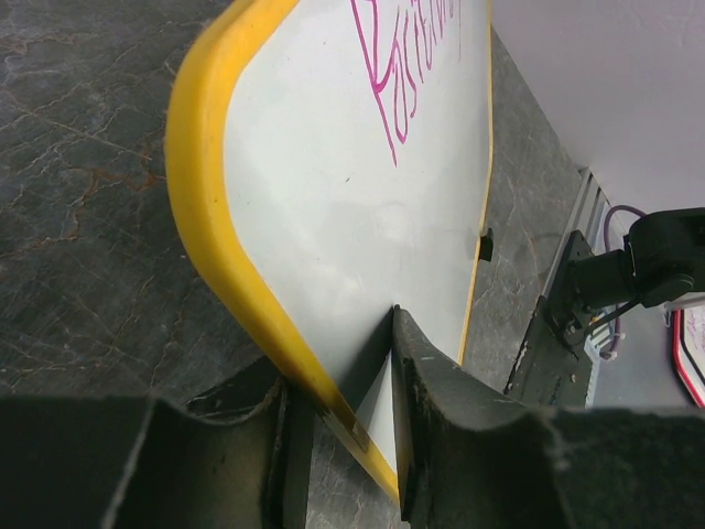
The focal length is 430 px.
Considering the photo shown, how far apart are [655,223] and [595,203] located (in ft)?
0.95

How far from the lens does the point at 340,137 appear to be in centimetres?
9.7

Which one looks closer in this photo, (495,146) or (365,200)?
(365,200)

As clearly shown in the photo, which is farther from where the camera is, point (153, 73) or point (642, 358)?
point (642, 358)

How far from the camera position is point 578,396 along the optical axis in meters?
0.46

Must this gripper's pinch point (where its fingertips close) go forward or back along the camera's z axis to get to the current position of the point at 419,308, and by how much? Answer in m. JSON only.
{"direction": "forward", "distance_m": 0.030}

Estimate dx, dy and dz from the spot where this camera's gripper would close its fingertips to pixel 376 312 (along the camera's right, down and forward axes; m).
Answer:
(0.007, -0.005, -0.020)

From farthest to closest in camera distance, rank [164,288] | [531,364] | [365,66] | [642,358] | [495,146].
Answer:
[642,358] > [495,146] > [531,364] > [164,288] > [365,66]

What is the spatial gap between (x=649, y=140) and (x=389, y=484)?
739 millimetres

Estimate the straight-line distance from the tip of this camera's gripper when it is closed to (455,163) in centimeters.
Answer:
12.7

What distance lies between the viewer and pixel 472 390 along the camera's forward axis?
86mm

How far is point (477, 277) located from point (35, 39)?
36.0cm

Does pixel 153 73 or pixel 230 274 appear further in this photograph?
pixel 153 73

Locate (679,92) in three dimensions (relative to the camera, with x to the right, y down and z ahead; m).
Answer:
(0.465, -0.253, 0.622)

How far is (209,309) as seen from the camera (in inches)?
9.08

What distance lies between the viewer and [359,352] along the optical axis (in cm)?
11.9

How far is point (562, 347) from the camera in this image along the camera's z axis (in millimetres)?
471

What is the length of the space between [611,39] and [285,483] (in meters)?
0.77

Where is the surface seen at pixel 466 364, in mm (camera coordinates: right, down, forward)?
(89, 82, 358)

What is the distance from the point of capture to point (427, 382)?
88 millimetres

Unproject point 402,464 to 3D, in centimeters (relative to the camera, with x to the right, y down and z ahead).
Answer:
(1.0, 4.7, 10.2)

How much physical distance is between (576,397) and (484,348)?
0.516 ft

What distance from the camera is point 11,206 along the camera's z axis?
18.7 cm

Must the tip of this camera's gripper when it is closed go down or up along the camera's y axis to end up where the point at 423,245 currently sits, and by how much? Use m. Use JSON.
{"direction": "up", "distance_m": 0.028}

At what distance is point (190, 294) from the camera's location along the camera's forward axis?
22.6 cm

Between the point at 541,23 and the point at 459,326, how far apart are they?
1.913 ft

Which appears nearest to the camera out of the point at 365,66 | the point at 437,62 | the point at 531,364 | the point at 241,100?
the point at 241,100
